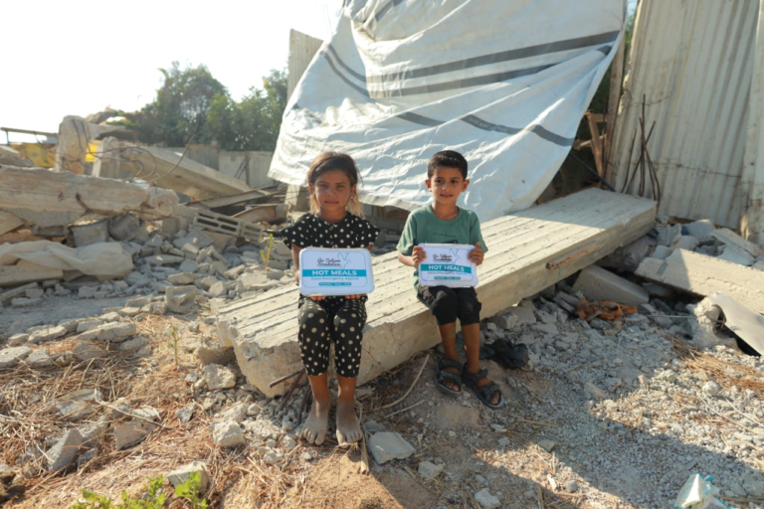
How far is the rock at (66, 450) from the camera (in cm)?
205.7
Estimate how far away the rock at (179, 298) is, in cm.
381.8
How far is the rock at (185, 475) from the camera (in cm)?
181.7
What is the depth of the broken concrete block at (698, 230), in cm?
463.3
